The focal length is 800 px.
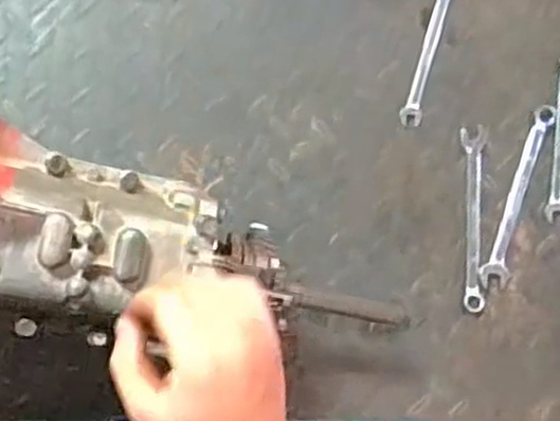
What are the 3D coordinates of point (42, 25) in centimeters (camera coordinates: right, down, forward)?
(-21.4, -16.5, 72.0)

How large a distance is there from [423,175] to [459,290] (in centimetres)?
11.3

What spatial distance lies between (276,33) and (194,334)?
39.1cm

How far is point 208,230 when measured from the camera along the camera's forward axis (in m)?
0.55

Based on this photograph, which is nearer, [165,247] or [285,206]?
[165,247]

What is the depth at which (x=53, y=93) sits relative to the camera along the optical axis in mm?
716

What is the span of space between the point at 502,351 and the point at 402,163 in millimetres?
203

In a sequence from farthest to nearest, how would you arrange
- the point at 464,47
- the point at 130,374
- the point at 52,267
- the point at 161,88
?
1. the point at 464,47
2. the point at 161,88
3. the point at 52,267
4. the point at 130,374

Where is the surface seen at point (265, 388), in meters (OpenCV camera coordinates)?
(-0.009, 0.103, 0.457)

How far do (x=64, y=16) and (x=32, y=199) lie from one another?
26.8cm

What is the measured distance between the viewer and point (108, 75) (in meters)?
0.72

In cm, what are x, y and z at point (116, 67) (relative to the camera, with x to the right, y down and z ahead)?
(-14.8, -12.8, 72.5)

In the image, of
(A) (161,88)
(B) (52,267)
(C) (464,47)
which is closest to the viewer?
(B) (52,267)

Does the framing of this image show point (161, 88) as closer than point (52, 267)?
No

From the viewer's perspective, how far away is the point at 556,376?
803mm

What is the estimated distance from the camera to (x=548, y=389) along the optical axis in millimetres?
806

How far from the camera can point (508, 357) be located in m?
0.78

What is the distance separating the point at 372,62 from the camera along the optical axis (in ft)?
2.55

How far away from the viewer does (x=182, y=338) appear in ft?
1.44

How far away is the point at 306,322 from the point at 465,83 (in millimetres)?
276

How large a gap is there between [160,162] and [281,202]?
0.12 meters

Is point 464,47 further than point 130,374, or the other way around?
point 464,47

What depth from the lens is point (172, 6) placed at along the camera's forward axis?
0.73 m
